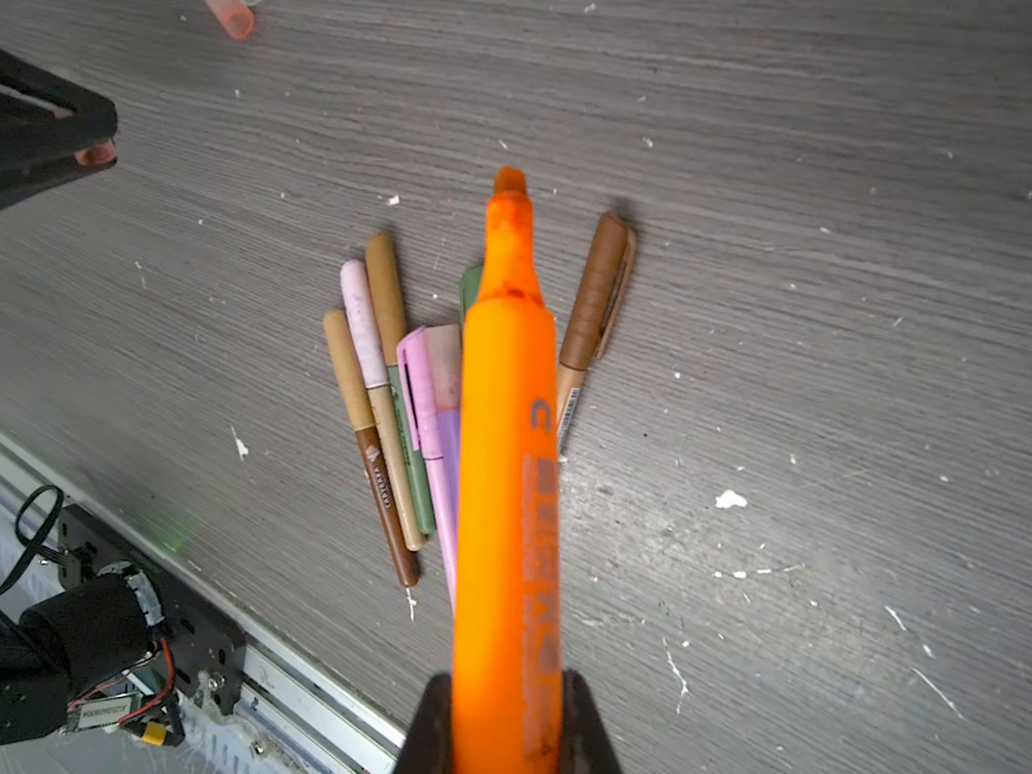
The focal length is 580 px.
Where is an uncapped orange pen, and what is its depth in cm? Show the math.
Position in the image: (510, 433)
Edge pixels: (459, 525), (559, 525)
Apparent size = 559 - 459 = 100 px
Physical size ≈ 1.5 cm
Distance from the camera = focal length * physical size / apparent size = 580 * 1.5 / 100 = 8.7 cm
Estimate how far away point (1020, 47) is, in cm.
16.7
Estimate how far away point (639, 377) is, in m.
0.234
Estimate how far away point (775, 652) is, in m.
0.226
